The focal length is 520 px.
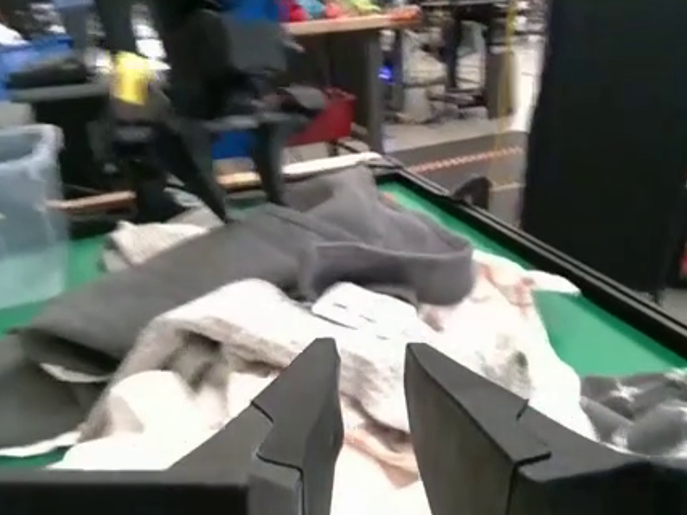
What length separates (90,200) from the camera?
77.8 cm

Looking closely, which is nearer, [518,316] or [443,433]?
[443,433]

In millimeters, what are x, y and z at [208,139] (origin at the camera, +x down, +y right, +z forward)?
(-87, -99, 380)

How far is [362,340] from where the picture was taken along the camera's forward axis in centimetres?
28.3

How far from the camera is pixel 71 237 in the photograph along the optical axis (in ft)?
2.20

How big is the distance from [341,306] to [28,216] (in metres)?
0.36

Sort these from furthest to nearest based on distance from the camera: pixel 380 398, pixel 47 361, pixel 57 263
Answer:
pixel 57 263, pixel 47 361, pixel 380 398

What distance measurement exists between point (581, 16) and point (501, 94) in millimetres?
2910

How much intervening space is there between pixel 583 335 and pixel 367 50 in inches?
97.53

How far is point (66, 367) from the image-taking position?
33.9 centimetres

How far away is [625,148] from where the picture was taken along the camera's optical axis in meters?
1.76

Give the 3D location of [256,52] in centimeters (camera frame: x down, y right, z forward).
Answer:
(-14.3, -6.1, 36.4)

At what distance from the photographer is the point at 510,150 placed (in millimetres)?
3739

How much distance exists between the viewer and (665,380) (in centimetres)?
32.8

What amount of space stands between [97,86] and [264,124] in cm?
67.1

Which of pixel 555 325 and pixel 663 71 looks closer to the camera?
pixel 555 325

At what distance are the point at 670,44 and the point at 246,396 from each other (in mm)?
1832

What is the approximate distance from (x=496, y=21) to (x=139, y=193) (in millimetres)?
4437

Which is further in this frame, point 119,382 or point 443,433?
point 119,382

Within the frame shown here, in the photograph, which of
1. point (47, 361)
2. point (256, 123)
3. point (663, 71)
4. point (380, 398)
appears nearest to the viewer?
point (380, 398)

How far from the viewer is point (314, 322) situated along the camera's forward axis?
29.3 cm

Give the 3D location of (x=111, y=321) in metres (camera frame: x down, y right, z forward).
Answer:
(0.042, -0.152, 0.333)

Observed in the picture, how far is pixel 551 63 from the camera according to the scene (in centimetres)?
174.5
